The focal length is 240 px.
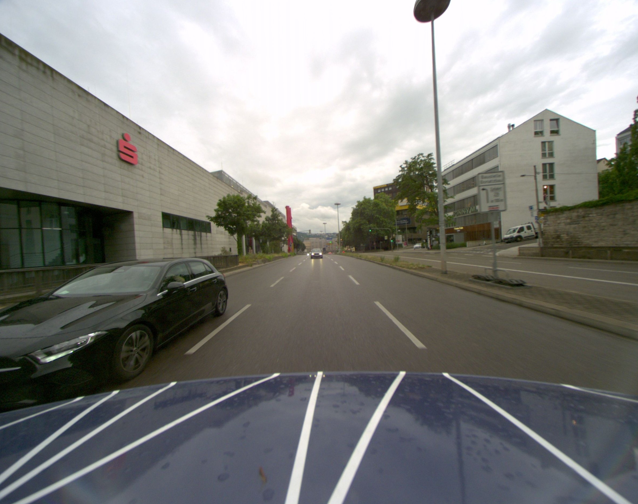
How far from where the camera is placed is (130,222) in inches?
776

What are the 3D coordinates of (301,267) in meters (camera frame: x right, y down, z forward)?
(-1.39, 1.24, 19.18)

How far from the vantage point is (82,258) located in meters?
16.6

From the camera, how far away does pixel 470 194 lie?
45394 mm

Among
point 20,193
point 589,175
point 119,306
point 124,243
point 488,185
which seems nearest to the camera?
point 119,306

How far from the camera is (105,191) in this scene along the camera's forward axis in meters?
17.1

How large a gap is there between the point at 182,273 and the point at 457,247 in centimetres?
3846

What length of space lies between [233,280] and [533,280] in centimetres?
1281

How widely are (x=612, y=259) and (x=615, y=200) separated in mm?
6595

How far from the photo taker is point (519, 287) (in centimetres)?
680

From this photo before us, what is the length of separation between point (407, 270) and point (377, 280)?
3.52 meters

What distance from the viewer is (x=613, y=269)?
10979 mm

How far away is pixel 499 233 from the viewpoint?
3832cm

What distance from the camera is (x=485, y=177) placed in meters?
9.17

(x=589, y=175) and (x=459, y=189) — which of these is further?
(x=459, y=189)

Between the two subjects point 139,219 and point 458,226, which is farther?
point 458,226

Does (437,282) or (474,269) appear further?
(474,269)

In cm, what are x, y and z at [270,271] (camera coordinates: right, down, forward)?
(-339, 135, 1709)

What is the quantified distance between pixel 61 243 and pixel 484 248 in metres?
39.0

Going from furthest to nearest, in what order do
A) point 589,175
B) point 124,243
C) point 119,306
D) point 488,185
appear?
point 589,175, point 124,243, point 488,185, point 119,306

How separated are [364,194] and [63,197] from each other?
2869 inches

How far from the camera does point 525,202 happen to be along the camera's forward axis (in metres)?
36.8

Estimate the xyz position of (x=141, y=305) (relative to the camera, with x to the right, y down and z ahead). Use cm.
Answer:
(-241, 72, 334)
